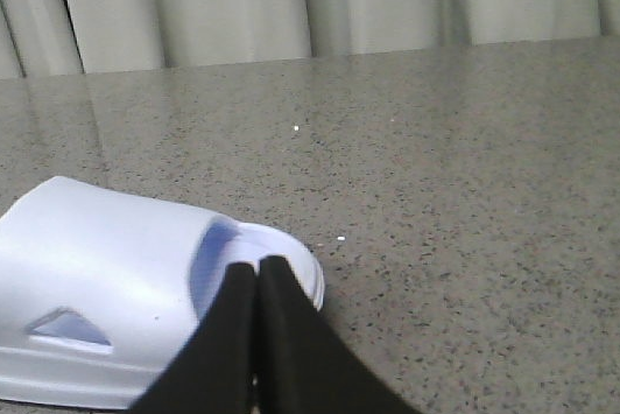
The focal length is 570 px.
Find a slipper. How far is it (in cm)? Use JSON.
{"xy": [65, 303], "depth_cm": 20.4}
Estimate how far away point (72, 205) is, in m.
0.237
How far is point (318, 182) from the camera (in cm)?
35.7
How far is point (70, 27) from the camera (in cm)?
65.8
